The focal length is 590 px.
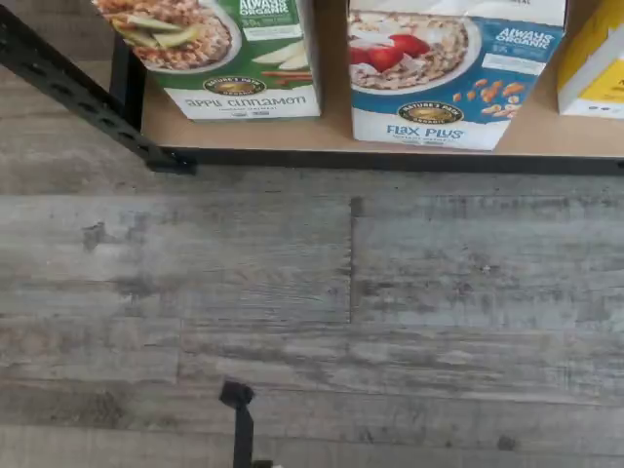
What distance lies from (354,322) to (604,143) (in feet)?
0.935

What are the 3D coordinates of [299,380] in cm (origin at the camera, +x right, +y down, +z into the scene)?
(-2.1, 13.9, 60.2)

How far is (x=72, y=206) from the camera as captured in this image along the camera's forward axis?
0.647 m

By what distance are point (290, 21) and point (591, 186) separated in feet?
1.223

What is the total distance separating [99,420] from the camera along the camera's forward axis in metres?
0.620

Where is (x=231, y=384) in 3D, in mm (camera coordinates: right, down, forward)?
(-92, 145, 609)

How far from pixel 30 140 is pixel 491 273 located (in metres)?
0.520

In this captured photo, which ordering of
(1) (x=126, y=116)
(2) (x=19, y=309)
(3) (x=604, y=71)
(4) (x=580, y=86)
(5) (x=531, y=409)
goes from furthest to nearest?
1. (2) (x=19, y=309)
2. (5) (x=531, y=409)
3. (1) (x=126, y=116)
4. (4) (x=580, y=86)
5. (3) (x=604, y=71)

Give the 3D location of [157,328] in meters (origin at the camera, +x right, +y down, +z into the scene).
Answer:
(-0.172, 0.088, 0.623)

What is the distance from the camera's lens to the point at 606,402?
57.0 cm

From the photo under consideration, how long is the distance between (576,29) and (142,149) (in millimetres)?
405

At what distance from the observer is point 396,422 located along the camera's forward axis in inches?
23.13

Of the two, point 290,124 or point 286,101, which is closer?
point 286,101

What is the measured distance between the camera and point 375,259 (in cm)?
60.6

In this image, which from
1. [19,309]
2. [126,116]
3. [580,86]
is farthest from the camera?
[19,309]

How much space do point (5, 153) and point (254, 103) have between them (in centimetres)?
33.4

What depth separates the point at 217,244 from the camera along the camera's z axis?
24.63 inches

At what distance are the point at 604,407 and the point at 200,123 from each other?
47.2 centimetres

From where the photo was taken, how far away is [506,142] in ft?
1.751

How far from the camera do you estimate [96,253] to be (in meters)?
0.638

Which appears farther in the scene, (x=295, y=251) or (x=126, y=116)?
(x=295, y=251)

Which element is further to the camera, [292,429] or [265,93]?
[292,429]

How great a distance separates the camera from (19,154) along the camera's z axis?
0.659 metres
